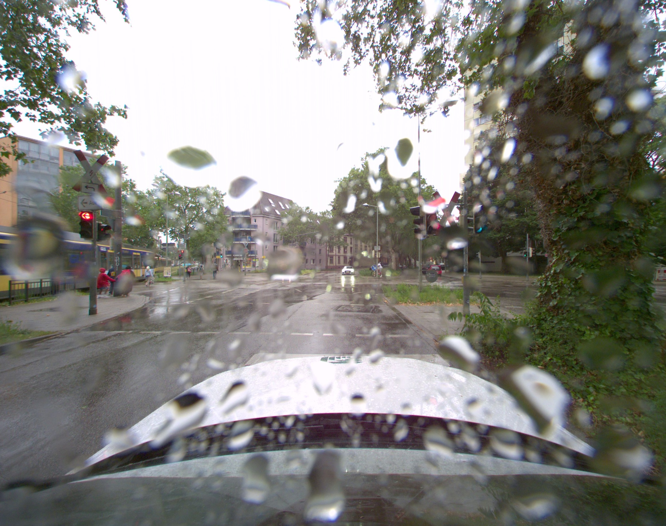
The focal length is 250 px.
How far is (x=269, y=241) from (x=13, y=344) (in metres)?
51.6

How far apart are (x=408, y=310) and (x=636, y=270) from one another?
1059 inches

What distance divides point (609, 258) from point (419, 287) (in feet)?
128

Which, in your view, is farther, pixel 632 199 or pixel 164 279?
pixel 632 199

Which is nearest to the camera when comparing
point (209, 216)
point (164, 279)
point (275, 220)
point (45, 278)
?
point (45, 278)

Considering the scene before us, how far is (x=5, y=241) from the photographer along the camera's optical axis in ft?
34.0

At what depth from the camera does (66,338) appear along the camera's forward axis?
5315 mm

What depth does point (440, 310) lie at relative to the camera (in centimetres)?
750

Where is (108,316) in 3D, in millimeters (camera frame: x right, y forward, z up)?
(-6855, 7445, -1619)

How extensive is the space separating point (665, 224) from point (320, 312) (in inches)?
1294

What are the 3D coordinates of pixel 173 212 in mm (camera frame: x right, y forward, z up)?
(-25776, 39153, 7580)

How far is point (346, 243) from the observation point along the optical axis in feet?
227

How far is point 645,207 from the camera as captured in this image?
22.2 metres

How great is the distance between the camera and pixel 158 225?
30.7 meters

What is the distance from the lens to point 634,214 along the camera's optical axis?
73.6ft

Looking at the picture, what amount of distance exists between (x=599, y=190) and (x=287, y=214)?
48.8 meters

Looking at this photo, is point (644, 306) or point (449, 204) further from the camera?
point (644, 306)

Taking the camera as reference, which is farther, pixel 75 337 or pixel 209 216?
pixel 209 216

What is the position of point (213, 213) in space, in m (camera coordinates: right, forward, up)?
(-18.81, 37.83, 7.27)

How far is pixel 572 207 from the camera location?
2948 cm

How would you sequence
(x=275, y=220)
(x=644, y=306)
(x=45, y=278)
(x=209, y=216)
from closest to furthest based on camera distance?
(x=644, y=306) → (x=45, y=278) → (x=209, y=216) → (x=275, y=220)

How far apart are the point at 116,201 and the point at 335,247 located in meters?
56.6

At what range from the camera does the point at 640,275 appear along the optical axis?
21304 millimetres
